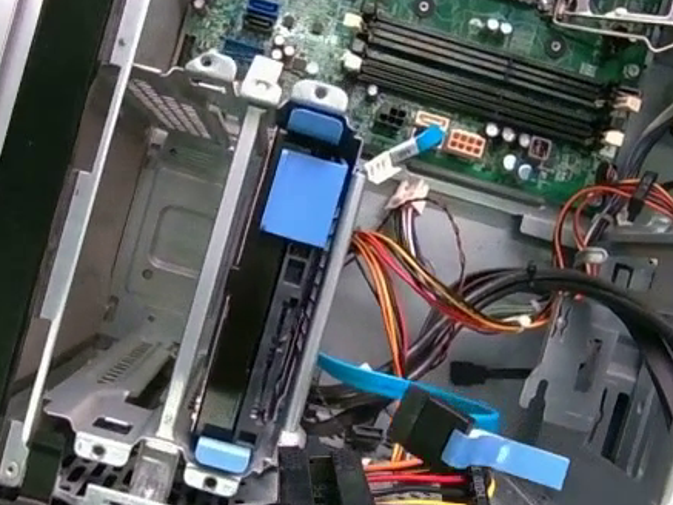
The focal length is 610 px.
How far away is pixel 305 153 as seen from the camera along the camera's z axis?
191 millimetres

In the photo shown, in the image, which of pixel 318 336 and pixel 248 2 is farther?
pixel 248 2

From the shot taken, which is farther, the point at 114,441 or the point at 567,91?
the point at 567,91

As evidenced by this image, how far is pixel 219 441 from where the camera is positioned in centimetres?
18.9

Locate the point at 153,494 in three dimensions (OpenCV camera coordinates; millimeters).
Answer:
(-56, 75, 184)

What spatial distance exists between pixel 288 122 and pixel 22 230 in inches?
3.35

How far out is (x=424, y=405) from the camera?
0.145 m

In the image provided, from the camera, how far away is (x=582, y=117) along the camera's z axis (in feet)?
1.115

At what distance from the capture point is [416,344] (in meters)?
0.285

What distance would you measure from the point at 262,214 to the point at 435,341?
0.135m

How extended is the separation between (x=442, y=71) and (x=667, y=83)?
0.134 meters

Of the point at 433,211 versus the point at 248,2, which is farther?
the point at 433,211

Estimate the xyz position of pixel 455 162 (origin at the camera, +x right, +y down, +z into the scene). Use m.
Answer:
(0.064, -0.050, 0.340)

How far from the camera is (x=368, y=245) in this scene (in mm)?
306

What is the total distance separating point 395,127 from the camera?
326 millimetres

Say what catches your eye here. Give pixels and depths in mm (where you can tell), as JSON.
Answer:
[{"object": "flat blue data cable", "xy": [367, 379]}, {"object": "disk", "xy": [259, 327], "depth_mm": 194}]

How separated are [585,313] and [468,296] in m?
0.057

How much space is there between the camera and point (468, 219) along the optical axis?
35.2 centimetres
